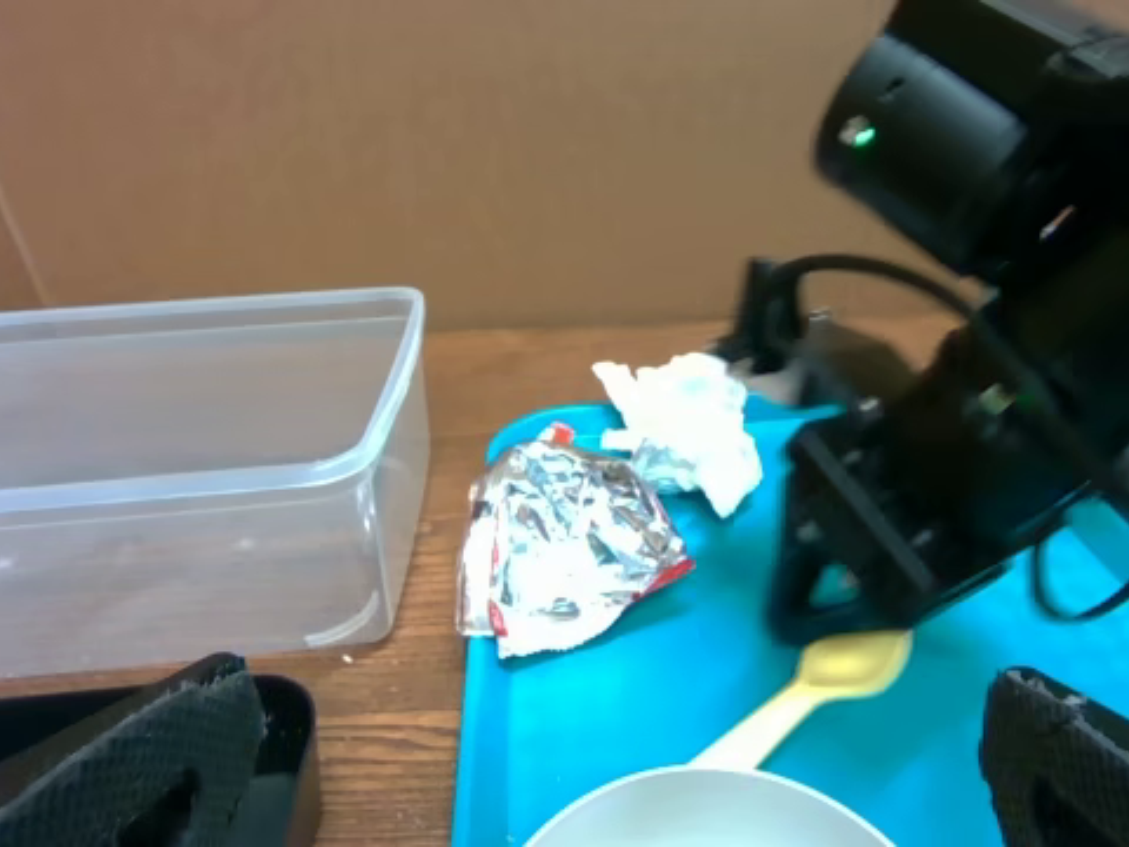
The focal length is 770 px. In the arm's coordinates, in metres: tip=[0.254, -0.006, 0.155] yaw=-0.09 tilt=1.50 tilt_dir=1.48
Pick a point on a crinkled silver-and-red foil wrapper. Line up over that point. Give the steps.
Crinkled silver-and-red foil wrapper: pixel (570, 551)
Spot straight below the gripper: below the picture
Offset right in the picture ≈ -0.024 m
Offset up in the picture ≈ 0.182 m
Picture right, in the arm's axes = (cos(yaw), sin(yaw)) = (cos(-0.09), sin(-0.09)) = (0.996, -0.090)
Picture up, in the arm's axes = (-sin(yaw), cos(yaw)) = (0.090, 0.996)
Move = offset right × picture right + offset up × picture up = -0.024 × (0.996, -0.090) + 0.182 × (0.090, 0.996) = (-0.008, 0.183) m
Goal = tip + move = (0.254, -0.006) + (-0.008, 0.183) = (0.246, 0.177) m
Distance to move = √((-0.008)² + 0.183²) = 0.183 m
Lined up before moving (within 0.02 m)? 0.183 ≥ 0.02, so no
